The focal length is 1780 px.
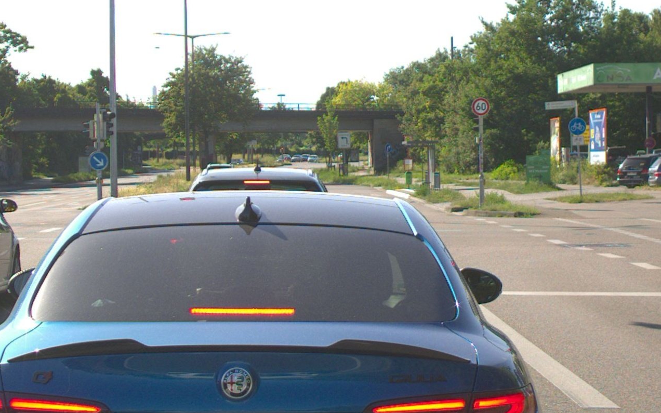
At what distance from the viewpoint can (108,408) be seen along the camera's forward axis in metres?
4.60

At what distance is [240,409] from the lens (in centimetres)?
453

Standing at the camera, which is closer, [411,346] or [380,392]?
[380,392]

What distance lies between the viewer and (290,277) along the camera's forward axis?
474 cm

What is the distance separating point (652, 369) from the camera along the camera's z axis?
1356cm

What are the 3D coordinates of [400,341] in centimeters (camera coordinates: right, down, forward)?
(19, 37, 493)

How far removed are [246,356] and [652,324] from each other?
43.5 ft

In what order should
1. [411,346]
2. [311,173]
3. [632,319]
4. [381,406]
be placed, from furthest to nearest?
[632,319], [311,173], [411,346], [381,406]

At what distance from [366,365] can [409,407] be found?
153mm

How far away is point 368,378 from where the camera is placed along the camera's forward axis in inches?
180

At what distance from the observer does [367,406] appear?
4.57 meters

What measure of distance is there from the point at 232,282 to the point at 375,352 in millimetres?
448

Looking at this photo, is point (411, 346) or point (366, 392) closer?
point (366, 392)

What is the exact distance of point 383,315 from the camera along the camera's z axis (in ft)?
16.7

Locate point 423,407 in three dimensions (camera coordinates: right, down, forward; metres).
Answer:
(0.24, 0.51, 4.59)

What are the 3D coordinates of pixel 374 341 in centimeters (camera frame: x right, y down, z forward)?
(12, 37, 489)

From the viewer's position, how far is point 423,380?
459 cm

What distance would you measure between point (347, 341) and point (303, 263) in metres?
0.38

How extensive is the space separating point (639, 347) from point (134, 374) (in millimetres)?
11066

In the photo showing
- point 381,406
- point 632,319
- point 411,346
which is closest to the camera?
point 381,406

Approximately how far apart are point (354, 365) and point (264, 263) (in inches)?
28.0

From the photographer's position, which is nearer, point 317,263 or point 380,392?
point 380,392

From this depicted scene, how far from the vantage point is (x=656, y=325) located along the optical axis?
57.0ft
